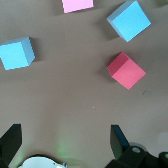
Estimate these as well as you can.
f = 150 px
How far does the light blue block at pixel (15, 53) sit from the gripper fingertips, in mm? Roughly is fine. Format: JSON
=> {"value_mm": 250}
